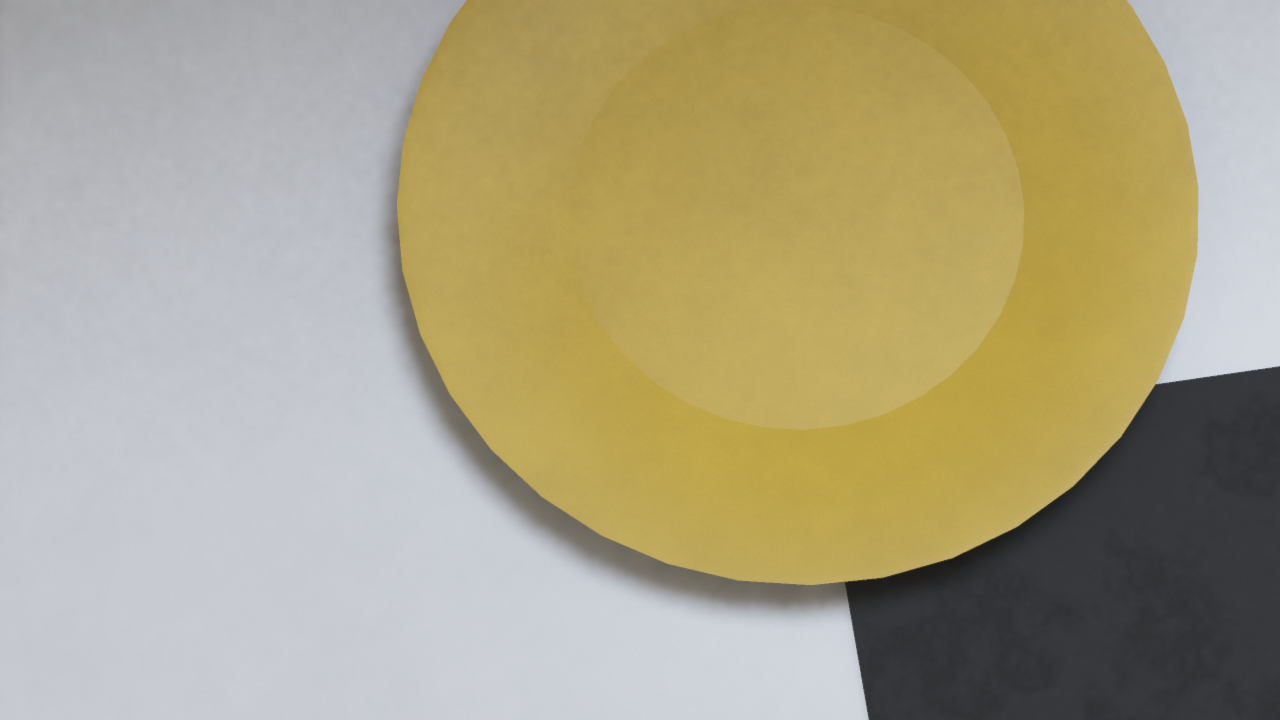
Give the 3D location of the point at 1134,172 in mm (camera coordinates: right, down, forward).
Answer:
(155, -59, 1037)

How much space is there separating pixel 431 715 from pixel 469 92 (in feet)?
0.653

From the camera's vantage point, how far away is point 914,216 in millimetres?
1044

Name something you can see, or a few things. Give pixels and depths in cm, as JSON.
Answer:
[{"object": "plate", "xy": [798, 264], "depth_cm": 103.9}]

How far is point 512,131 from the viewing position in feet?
3.439

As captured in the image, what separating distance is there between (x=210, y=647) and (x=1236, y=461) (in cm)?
32.1

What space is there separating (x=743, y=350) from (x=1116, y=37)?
0.514 ft

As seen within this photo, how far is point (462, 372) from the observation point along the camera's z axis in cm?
101.6

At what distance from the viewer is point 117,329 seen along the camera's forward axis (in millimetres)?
1041

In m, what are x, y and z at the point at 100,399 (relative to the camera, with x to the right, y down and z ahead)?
(-0.169, 0.012, 1.034)

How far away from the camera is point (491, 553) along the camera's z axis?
3.333 feet

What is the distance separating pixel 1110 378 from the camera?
101.4 cm

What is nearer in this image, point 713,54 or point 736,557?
point 736,557

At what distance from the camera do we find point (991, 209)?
3.426 feet

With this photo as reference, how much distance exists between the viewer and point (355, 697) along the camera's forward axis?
1002 millimetres

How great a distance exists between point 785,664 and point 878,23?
0.699 ft
